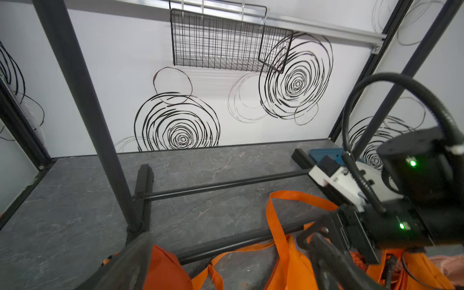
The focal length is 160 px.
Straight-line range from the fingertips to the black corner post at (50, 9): 9.3 in.
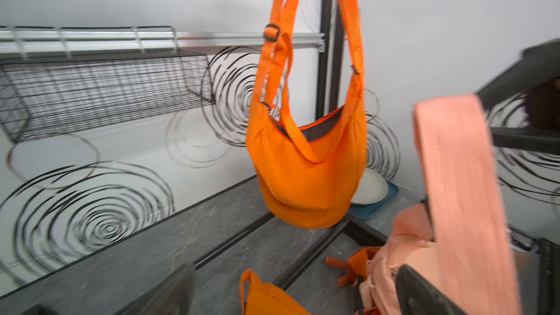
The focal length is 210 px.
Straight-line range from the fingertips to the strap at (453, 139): 5.1 in.
